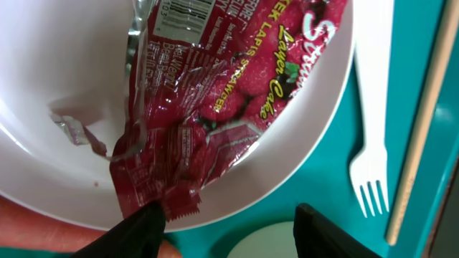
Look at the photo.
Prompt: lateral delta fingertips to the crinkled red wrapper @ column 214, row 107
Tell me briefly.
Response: 0.5 cm left, approximately.

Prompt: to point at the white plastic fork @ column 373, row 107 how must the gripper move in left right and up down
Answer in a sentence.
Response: Move the gripper 8.1 cm right and 2.6 cm up.

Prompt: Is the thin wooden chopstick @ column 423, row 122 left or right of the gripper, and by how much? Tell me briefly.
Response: About 12.1 cm right, I think.

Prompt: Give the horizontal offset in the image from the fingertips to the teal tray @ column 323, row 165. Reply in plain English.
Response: 6.3 cm right to line up with the teal tray @ column 323, row 165.

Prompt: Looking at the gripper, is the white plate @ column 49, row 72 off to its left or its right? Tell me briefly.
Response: Going by the photo, left.

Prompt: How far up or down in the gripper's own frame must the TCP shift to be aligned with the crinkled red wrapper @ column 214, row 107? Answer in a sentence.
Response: For the arm to point straight at the crinkled red wrapper @ column 214, row 107, its up/down shift in the tool frame is 3.9 cm up.

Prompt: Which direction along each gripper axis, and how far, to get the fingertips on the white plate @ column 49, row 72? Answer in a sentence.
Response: The fingertips will meet the white plate @ column 49, row 72 after a gripper-frame move of 8.4 cm left, 4.9 cm up and 3.9 cm forward.

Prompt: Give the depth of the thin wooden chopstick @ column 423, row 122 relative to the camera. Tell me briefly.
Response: About 14.3 cm.

